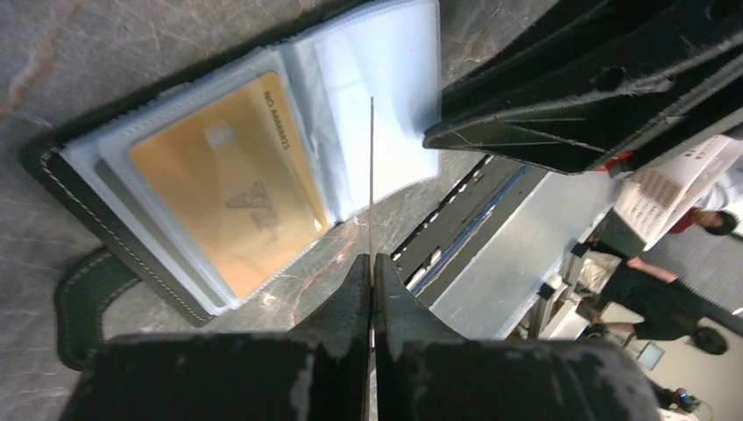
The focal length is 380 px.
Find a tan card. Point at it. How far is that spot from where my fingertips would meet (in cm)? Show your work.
Where the fingertips would meet: at (372, 259), depth: about 14.9 cm
Tan card: at (222, 166), depth: about 13.2 cm
Forward = object depth - fingertip depth = 13.2 - 14.9 = -1.7 cm
Right of the fingertips: about -5.2 cm
Down from the fingertips: about -3.4 cm
Distance = sqrt(forward^2 + right^2 + down^2) = sqrt((-1.7)^2 + (-5.2)^2 + (-3.4)^2) = 6.4 cm
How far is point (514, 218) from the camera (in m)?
0.415
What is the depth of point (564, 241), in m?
0.675
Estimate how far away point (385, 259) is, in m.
0.133
